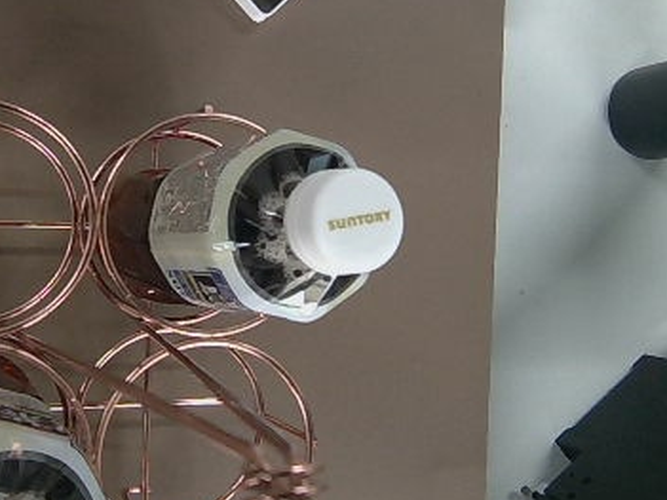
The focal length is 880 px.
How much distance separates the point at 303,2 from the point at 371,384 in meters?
0.217

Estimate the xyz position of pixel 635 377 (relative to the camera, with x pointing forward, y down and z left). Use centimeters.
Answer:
(68.5, 9.2, -21.9)

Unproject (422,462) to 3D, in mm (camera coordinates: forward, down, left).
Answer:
(519, 120, -49)

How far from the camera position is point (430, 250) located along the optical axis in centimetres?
52.0

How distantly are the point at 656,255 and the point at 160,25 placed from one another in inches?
17.11

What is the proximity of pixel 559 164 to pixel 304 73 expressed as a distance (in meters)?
0.262

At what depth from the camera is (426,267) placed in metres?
0.519

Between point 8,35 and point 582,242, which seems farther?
point 582,242

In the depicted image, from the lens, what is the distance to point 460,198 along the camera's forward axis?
527 mm

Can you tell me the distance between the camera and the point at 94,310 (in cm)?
44.9

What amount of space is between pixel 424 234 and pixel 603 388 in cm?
24.8

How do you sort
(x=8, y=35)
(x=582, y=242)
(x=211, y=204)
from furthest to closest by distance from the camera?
(x=582, y=242) → (x=8, y=35) → (x=211, y=204)

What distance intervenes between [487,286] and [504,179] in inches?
5.85

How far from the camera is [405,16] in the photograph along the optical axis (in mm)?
512

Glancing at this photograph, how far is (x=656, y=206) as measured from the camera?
2.319 ft

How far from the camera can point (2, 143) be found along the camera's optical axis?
429 mm

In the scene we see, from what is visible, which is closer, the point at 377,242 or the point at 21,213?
the point at 377,242

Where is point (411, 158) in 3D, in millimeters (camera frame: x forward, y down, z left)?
(515, -53, -44)

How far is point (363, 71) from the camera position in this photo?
503mm

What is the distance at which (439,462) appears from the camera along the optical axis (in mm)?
523

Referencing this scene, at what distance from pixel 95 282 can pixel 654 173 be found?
45.5 centimetres

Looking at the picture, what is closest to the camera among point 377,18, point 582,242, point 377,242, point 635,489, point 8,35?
point 377,242

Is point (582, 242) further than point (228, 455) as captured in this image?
Yes
